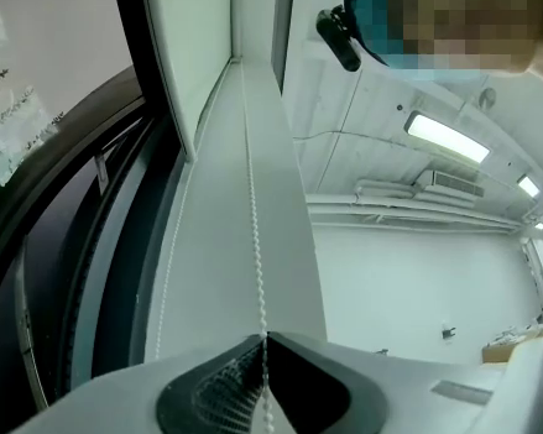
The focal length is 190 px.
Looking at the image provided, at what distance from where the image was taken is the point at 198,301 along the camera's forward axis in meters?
0.209

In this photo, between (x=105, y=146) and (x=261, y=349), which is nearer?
(x=261, y=349)

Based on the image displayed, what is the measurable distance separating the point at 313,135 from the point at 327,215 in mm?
865

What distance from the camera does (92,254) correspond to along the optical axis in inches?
5.81

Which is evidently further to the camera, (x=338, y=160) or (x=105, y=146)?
(x=338, y=160)

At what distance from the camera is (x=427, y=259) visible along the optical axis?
6.527 ft

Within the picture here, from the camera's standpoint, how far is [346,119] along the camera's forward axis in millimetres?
1477

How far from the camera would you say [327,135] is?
1597 mm

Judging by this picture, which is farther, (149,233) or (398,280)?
(398,280)

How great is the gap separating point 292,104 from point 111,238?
4.288 ft

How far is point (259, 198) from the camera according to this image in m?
0.312

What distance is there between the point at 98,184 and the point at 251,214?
0.837ft

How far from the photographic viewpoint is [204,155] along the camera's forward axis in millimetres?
368

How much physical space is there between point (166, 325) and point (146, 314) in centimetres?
2.9

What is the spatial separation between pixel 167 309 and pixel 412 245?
106.54 inches

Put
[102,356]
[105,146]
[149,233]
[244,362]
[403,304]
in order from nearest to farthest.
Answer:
[244,362]
[102,356]
[149,233]
[105,146]
[403,304]

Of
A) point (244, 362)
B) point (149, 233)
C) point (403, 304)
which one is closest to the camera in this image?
point (244, 362)

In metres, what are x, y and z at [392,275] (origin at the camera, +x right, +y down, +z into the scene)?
(1.356, 0.600, 1.823)

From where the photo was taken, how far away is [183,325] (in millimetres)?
188

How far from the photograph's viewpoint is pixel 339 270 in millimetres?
1797

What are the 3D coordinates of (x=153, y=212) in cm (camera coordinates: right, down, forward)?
(-16.4, -1.1, 23.5)

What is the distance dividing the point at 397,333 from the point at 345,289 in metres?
0.722

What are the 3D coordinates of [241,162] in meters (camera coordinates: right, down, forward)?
(-0.057, -0.108, 0.362)
